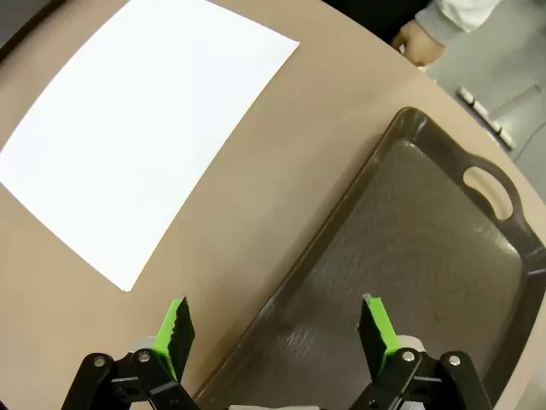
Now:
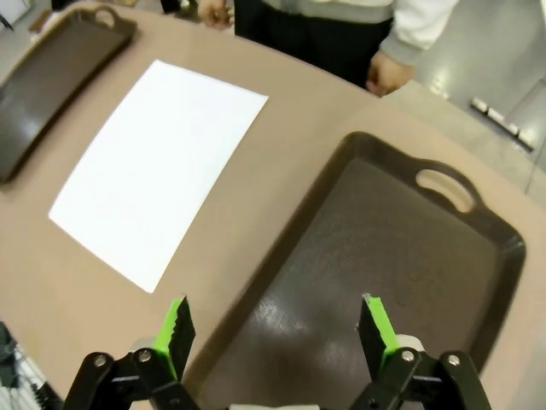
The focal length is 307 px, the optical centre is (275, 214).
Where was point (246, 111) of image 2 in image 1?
[273, 56]
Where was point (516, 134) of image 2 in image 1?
[498, 131]
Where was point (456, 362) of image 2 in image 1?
on the gripper
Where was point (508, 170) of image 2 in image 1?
hidden
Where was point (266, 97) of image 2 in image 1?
[296, 44]
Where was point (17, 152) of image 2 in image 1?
out of view
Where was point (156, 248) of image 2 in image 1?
[138, 228]
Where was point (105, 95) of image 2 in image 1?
[84, 16]
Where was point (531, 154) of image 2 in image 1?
[511, 153]
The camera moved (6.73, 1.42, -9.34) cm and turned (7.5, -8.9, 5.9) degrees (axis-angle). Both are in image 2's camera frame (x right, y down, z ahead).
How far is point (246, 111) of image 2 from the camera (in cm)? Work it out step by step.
In image 1: (273, 56)
Lens distortion: too large to triangulate
Depth ≈ 39.8 cm
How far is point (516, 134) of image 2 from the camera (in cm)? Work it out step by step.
In image 1: (498, 131)
Lens distortion: too large to triangulate
Depth ≈ 143.9 cm
